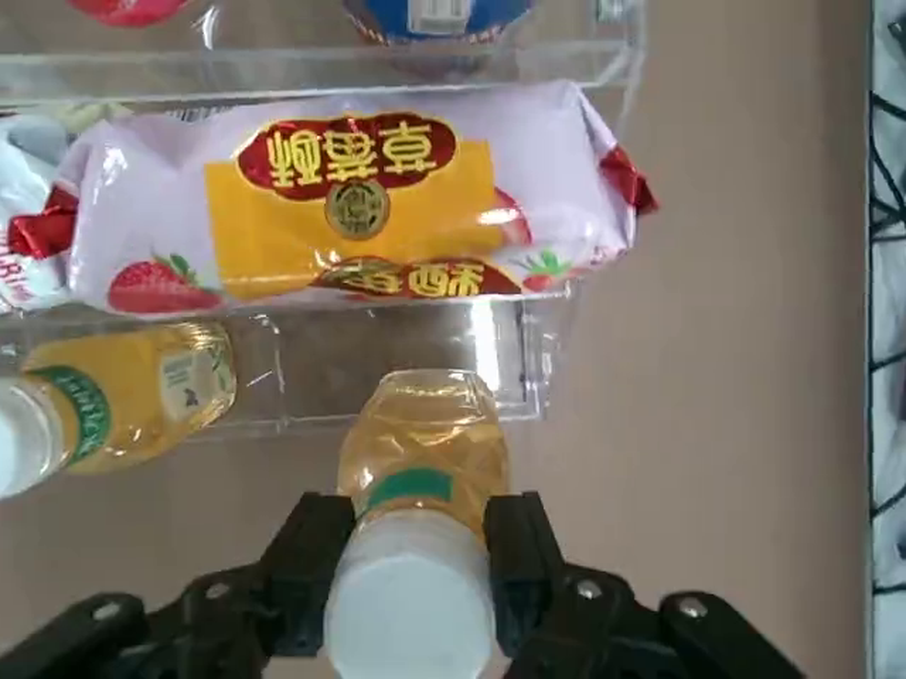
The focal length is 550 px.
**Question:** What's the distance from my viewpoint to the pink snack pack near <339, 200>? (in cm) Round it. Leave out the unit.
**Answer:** 16

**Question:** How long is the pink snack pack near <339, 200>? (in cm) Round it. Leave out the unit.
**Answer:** 16

